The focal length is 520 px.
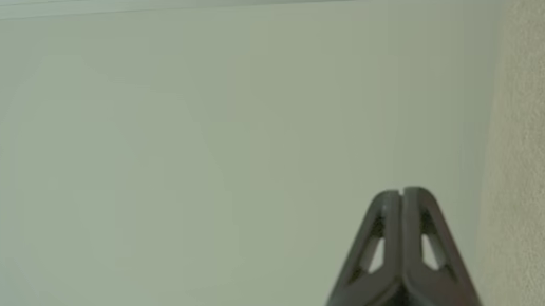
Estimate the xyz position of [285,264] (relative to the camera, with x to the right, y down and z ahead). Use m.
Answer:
(0.025, 0.209, 0.985)

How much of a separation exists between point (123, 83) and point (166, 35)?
0.343ft

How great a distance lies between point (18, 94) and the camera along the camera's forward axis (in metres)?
0.851

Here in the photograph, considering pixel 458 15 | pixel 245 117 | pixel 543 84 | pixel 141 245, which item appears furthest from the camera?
pixel 141 245

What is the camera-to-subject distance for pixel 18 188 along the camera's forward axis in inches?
36.97

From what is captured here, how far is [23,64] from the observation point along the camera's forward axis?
0.826 m

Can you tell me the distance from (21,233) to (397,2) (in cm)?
74.2

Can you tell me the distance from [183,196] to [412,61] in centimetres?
44.3

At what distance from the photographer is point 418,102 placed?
793 millimetres

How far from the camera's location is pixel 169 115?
0.846 m

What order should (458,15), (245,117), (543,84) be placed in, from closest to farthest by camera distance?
(543,84)
(458,15)
(245,117)

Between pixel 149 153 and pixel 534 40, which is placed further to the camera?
pixel 149 153

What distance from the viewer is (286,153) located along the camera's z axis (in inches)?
33.96

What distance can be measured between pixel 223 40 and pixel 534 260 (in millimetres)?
569

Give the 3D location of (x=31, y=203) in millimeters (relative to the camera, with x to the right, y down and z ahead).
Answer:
(-392, 84, 953)

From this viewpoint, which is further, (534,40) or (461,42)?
(461,42)

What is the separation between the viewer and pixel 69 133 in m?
0.878

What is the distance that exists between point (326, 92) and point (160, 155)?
0.943 ft

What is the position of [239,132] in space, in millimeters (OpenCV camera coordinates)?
(-51, -32, 851)

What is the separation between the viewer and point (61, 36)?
0.798 meters

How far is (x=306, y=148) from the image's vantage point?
855 millimetres

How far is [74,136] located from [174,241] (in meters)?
0.243

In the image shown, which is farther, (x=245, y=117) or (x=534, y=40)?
(x=245, y=117)
